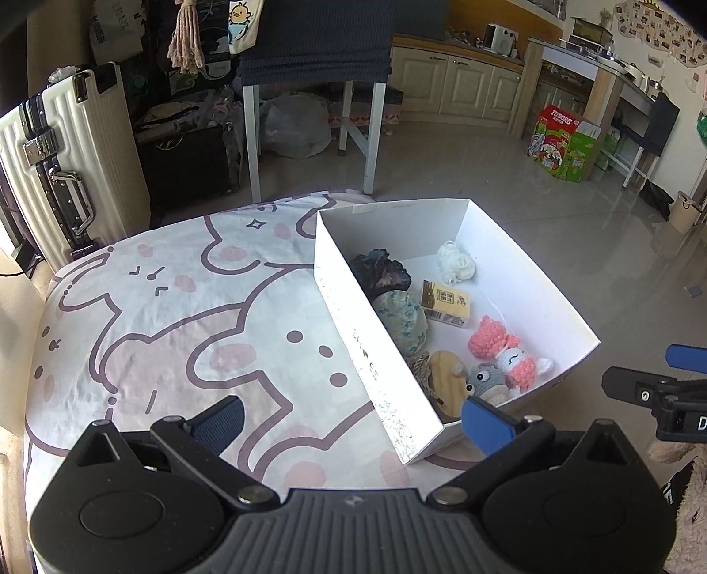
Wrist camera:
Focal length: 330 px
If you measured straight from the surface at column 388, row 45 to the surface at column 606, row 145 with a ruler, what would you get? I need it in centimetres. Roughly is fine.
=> 212 cm
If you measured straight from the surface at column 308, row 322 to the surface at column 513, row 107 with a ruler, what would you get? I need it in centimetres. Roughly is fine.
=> 215 cm
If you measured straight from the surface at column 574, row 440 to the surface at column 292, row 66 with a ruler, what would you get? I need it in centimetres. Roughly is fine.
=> 83 cm
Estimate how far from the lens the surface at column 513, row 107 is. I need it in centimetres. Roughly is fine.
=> 163 cm
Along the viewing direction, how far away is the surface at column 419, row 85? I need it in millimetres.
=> 1395 mm
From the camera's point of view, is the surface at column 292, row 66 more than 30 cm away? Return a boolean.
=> True
